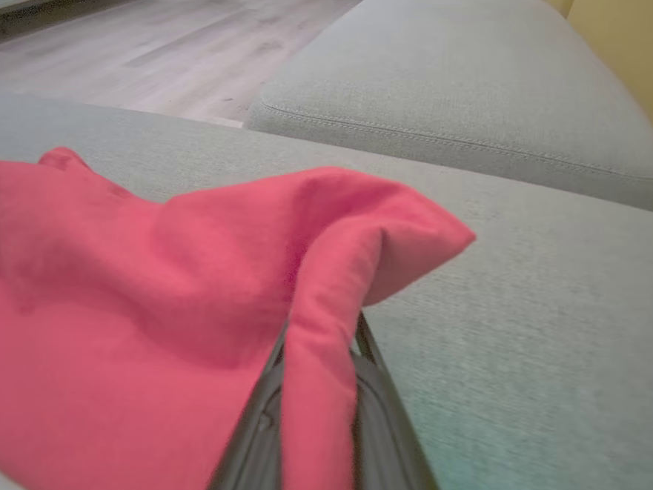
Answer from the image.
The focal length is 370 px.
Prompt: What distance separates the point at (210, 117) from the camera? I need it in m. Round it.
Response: 1.20 meters, roughly.

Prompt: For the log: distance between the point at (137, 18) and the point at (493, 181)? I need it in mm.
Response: It's about 2488 millimeters.

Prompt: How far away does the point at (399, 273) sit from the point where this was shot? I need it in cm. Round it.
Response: Estimated at 10 centimeters.

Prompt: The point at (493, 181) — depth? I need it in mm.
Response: That's 291 millimeters.

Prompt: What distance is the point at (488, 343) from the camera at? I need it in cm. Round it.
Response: Somewhere near 16 centimeters.

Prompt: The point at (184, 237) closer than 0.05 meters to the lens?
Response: no

